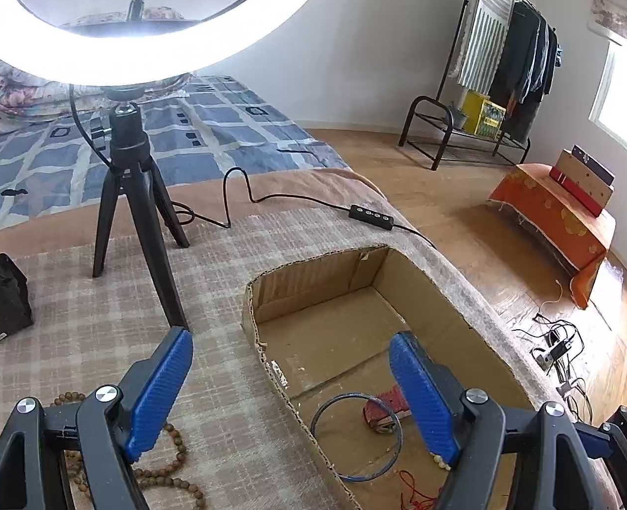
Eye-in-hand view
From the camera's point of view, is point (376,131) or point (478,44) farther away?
point (376,131)
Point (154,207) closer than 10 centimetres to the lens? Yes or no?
no
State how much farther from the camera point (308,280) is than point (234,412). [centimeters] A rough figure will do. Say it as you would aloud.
seven centimetres
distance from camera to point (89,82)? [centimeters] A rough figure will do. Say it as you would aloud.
twelve centimetres
